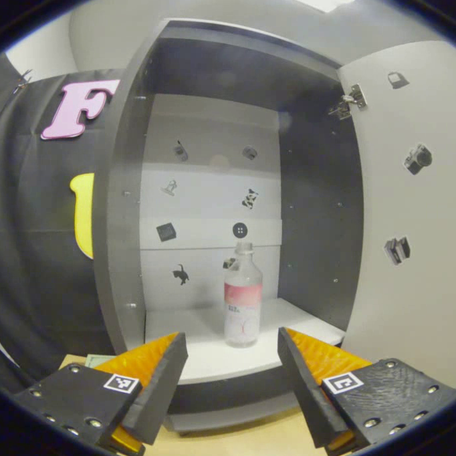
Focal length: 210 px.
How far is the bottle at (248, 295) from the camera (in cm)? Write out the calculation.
Physical size ≈ 6.0 cm
Opposite edges: (224, 295), (262, 295)
Apparent size = 262 - 224 = 38 px
Distance = focal length × physical size / apparent size = 210 × 6.0 / 38 = 33.2 cm
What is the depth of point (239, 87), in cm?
43.5
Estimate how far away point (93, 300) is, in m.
0.570
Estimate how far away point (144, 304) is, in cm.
43.2
